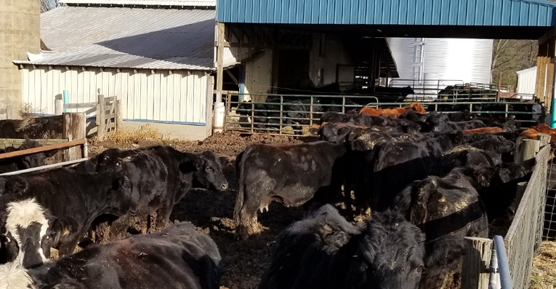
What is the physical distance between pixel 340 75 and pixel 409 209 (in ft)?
90.0

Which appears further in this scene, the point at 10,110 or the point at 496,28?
the point at 496,28

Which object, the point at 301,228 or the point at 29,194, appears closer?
the point at 301,228

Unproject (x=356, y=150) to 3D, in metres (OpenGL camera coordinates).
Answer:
(1.23, -0.10, -12.09)

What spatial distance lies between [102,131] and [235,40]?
5566mm

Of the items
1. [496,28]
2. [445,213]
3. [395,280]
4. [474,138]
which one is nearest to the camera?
[395,280]

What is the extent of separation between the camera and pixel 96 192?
9.11m

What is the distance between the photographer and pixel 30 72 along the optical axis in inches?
945

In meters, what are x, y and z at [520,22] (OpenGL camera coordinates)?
(6.27, 3.19, -20.35)

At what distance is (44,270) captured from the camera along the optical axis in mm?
4464

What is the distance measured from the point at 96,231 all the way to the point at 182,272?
16.1ft

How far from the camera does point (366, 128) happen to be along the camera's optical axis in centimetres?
1507

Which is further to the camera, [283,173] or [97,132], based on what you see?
[97,132]

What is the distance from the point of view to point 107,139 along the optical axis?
68.7 ft

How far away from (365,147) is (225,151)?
7.46 m

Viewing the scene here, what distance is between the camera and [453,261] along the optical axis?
554 centimetres

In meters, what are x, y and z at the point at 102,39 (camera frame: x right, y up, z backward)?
(-6.79, 4.06, -28.28)

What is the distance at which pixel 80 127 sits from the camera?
14.3m

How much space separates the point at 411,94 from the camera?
120ft

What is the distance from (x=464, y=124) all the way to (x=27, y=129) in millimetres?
9896

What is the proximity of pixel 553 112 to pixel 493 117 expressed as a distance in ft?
6.06

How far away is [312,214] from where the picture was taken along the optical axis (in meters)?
6.58

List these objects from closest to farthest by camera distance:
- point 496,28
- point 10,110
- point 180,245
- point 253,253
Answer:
point 180,245
point 253,253
point 10,110
point 496,28
